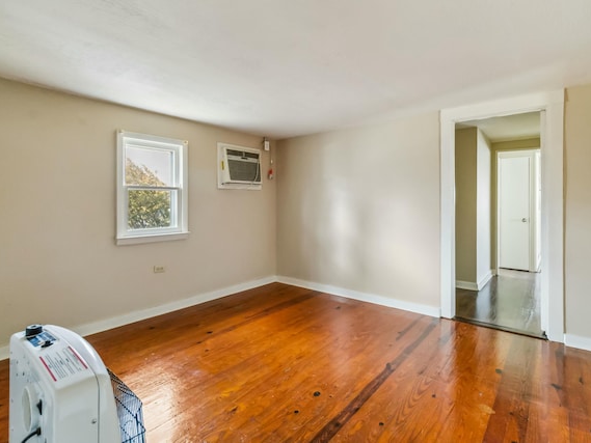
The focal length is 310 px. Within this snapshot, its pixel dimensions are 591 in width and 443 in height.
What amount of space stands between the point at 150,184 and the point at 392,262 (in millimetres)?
2997

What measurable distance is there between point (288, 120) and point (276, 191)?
4.73 feet

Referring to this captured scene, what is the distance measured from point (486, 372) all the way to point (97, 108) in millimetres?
4083

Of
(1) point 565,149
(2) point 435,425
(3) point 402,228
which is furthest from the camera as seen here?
(3) point 402,228

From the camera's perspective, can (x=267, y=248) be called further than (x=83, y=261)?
Yes

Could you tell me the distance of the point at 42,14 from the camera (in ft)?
5.41

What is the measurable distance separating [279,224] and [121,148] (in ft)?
8.26

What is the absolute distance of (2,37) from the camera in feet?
6.18

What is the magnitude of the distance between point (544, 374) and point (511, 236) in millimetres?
4309

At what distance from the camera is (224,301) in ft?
13.2

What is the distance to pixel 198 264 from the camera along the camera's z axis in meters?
3.92

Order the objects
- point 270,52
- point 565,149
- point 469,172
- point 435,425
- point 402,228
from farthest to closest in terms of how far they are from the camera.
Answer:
point 469,172, point 402,228, point 565,149, point 270,52, point 435,425

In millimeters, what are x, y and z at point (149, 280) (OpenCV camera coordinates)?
(-1644, 664, 3447)

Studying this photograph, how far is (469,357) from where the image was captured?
251 cm

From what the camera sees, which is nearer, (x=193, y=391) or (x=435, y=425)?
(x=435, y=425)

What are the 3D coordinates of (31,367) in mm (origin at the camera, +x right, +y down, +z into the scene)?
(-764, 424, 890)

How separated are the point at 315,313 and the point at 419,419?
184cm

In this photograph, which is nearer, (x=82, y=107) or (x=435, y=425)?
(x=435, y=425)

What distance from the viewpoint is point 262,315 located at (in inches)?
138

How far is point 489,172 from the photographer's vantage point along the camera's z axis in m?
5.35

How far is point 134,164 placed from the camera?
11.0 feet

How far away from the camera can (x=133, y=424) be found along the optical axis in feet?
3.65

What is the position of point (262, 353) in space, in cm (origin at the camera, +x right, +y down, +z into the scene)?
(-28, 112, 262)
